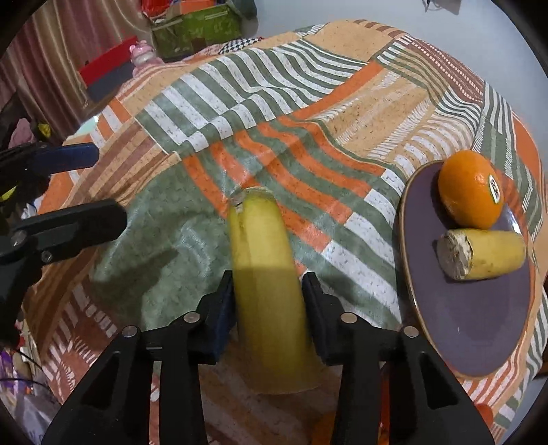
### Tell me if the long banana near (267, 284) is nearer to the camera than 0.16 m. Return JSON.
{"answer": true}

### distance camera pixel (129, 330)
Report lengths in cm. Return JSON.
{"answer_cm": 6.3}

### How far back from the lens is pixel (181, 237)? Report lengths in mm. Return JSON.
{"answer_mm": 131}

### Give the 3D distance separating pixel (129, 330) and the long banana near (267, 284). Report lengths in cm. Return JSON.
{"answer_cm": 6.3}

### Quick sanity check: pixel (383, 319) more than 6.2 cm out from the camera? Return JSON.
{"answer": true}

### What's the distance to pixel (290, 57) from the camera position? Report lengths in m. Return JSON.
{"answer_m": 0.217}

